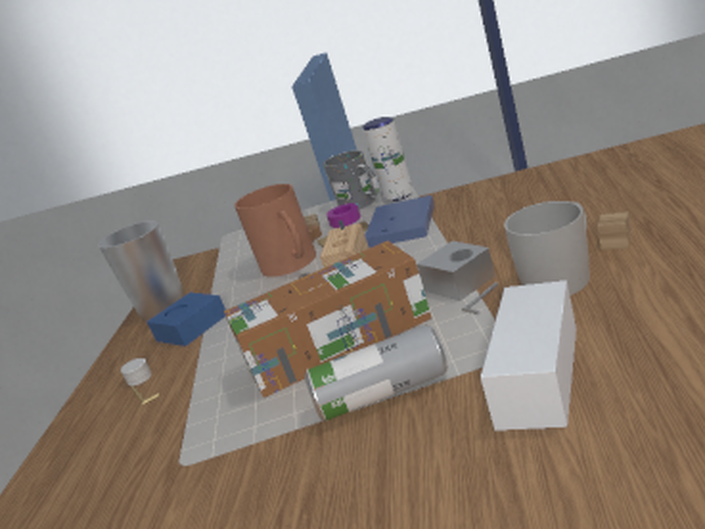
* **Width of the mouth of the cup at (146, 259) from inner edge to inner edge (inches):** 3.1
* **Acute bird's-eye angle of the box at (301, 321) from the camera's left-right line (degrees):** 20
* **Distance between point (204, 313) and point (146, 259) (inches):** 4.9
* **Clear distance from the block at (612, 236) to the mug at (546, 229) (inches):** 0.5
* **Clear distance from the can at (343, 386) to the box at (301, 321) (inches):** 2.3
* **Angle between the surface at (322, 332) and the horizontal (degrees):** 90
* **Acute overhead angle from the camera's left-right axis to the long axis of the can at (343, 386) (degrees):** 12
